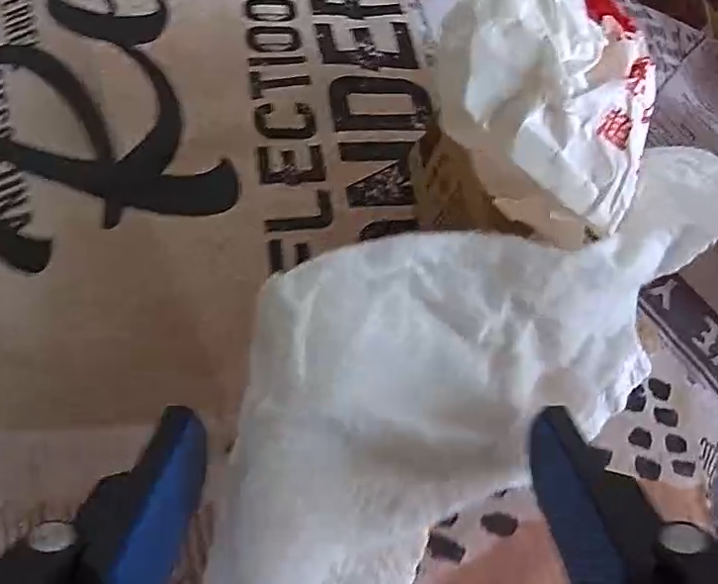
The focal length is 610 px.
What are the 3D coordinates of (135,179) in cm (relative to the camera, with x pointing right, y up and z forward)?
(-7.4, 3.6, 18.9)

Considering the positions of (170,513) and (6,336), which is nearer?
(170,513)

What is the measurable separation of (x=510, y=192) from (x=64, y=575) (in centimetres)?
10.3

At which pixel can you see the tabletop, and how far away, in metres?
[51,419], 0.153 metres

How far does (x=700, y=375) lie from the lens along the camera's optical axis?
19.9 centimetres

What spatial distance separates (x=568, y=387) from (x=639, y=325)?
10.4cm

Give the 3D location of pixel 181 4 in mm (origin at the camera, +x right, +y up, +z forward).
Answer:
(-74, 118, 226)

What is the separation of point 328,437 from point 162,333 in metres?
0.084

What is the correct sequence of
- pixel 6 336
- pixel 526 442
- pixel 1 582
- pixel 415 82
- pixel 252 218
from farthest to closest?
pixel 415 82
pixel 252 218
pixel 6 336
pixel 526 442
pixel 1 582

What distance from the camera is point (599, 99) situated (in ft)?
0.344

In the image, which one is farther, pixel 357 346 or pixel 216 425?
pixel 216 425

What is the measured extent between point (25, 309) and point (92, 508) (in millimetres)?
108

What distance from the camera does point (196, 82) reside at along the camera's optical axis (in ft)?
0.689

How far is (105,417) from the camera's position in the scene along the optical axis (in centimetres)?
15.7

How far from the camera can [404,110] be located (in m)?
0.222

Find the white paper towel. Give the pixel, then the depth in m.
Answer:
(417, 379), 0.114 m

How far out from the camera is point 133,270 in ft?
0.579

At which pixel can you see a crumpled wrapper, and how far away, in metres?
(546, 72), 0.101 metres

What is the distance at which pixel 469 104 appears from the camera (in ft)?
0.351

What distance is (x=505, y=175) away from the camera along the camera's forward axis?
114 millimetres
